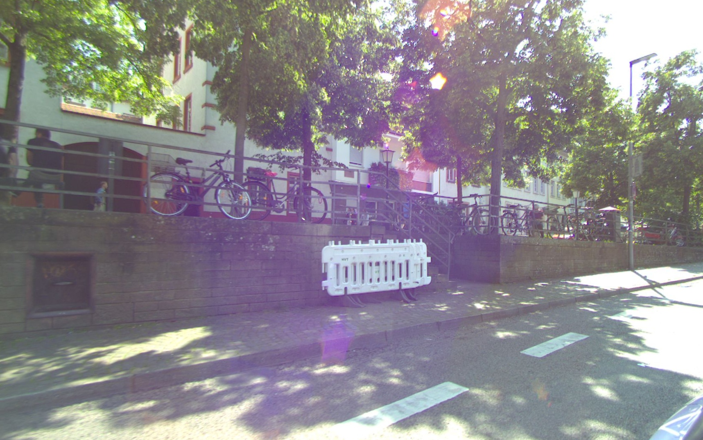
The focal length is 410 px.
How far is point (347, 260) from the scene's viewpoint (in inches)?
277

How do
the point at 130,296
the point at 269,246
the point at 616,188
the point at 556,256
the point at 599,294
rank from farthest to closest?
the point at 616,188
the point at 556,256
the point at 599,294
the point at 269,246
the point at 130,296

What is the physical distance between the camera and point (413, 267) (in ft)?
25.4

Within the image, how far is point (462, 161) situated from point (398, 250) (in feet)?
42.4

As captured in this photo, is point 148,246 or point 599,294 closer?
point 148,246

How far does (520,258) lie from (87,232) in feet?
31.4

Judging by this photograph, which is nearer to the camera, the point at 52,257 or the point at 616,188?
the point at 52,257

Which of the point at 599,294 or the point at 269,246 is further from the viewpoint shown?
the point at 599,294

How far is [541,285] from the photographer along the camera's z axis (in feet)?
31.6

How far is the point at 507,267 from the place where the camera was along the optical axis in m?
10.4

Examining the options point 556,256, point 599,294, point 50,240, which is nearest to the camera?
point 50,240

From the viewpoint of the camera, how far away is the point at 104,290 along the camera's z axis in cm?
531

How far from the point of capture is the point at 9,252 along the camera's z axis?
15.7ft

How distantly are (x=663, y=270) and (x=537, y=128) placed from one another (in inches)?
239

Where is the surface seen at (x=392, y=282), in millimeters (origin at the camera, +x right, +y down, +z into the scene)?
(747, 1107, 7446)

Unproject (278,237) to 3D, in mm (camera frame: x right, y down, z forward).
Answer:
(-1216, 280, 6776)

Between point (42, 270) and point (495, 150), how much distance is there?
36.4ft

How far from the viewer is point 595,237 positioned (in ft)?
46.3

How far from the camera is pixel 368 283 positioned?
725cm

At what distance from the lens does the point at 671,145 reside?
19214 mm

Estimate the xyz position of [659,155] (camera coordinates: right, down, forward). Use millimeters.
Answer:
(15175, -3038, 20273)

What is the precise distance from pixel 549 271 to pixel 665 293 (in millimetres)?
2651

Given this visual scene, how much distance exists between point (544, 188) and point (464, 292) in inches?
1555
